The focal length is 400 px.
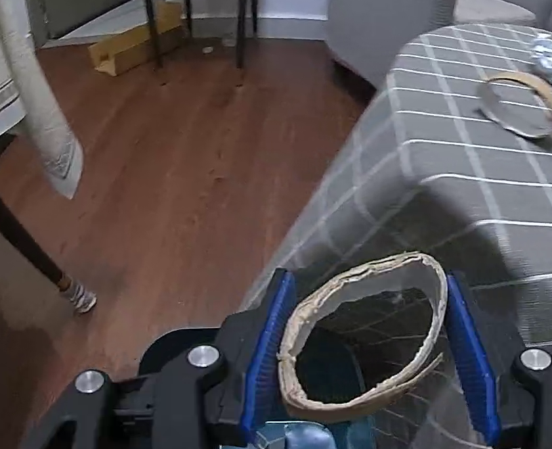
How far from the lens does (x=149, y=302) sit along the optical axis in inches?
30.13

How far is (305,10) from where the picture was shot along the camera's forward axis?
5.144ft

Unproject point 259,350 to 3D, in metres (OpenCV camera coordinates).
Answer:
(-0.004, 0.027, 0.084)

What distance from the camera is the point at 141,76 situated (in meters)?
1.43

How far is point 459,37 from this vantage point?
13.52 inches

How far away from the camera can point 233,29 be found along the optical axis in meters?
1.63

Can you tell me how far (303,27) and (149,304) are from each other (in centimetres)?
135.7

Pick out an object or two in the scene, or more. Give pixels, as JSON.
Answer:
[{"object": "cardboard ring", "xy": [424, 268]}]

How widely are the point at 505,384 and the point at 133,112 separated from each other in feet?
4.44

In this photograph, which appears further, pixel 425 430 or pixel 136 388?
pixel 425 430

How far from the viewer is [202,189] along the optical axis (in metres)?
0.99

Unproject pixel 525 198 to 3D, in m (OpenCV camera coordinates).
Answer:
(0.128, -0.011, 0.179)

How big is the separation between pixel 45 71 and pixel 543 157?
1.97 meters

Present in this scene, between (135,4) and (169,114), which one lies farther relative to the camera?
(135,4)

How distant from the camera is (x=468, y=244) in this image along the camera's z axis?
0.18 m

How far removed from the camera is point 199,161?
1062mm

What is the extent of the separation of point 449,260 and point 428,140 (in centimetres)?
7.1

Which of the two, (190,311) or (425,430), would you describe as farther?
(190,311)
